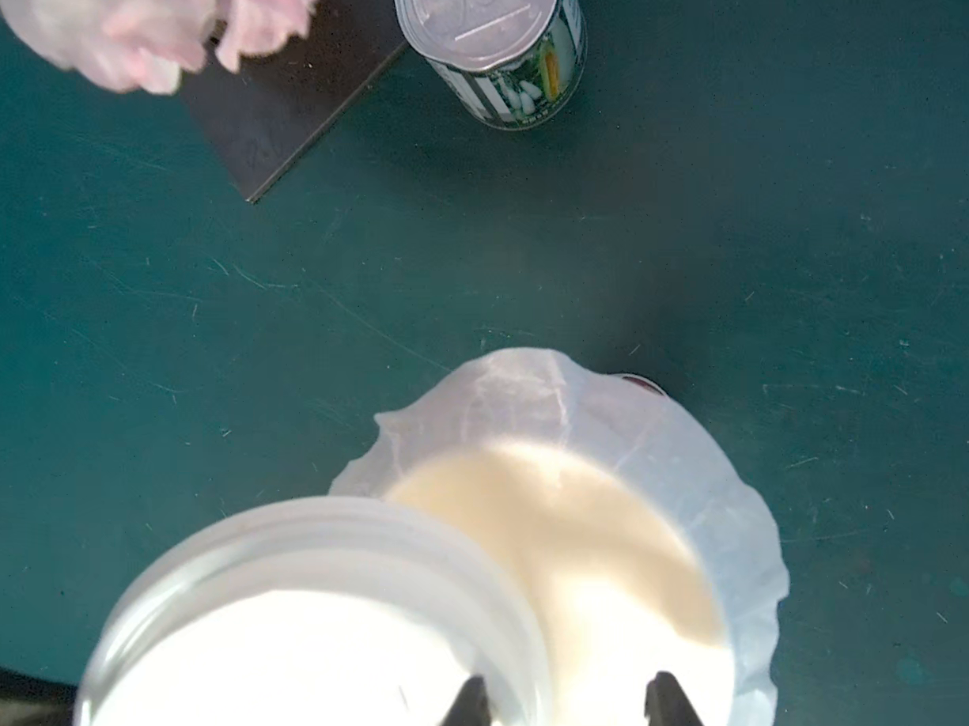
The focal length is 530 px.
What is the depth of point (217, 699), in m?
0.086
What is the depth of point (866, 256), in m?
0.255
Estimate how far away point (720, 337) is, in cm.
27.2
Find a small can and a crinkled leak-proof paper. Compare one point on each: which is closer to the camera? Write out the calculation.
Small can: at (490, 23), depth ≈ 22.4 cm
Crinkled leak-proof paper: at (517, 395), depth ≈ 11.7 cm
Depths: 11.7 < 22.4
Closer to the camera: crinkled leak-proof paper
